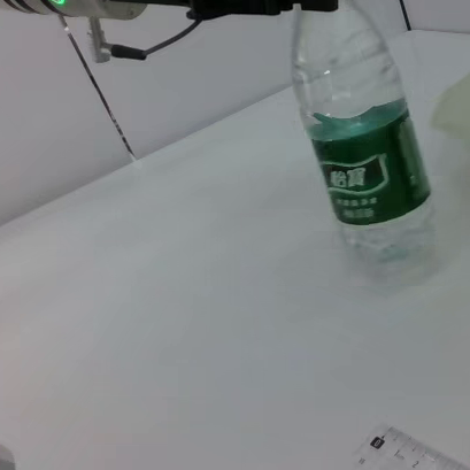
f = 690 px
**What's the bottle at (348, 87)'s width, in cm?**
Roughly 5.7 centimeters.

